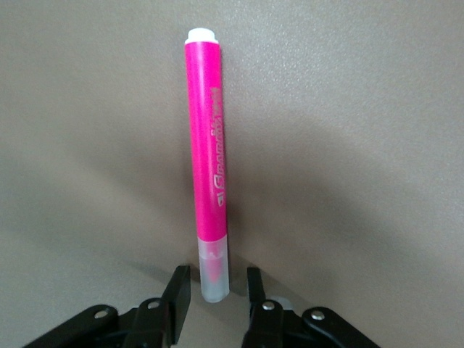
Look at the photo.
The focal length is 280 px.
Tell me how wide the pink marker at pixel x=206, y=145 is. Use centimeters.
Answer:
1.5 centimeters.
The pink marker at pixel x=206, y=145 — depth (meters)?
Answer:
0.125 meters.
